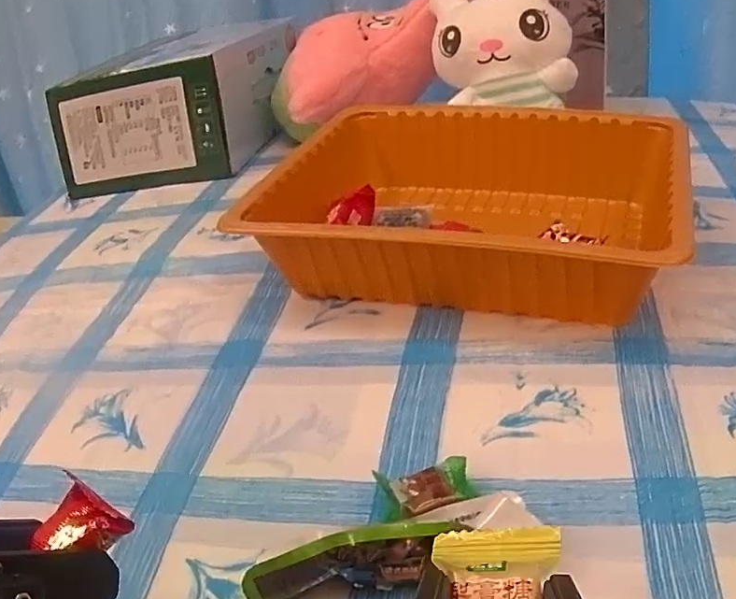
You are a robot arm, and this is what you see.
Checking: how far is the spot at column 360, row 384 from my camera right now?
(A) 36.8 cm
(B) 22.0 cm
A
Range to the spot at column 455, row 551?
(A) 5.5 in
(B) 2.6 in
A
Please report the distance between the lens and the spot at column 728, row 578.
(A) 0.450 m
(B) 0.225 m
B
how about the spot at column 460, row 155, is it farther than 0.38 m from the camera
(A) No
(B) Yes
B
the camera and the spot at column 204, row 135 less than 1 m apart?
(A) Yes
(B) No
A
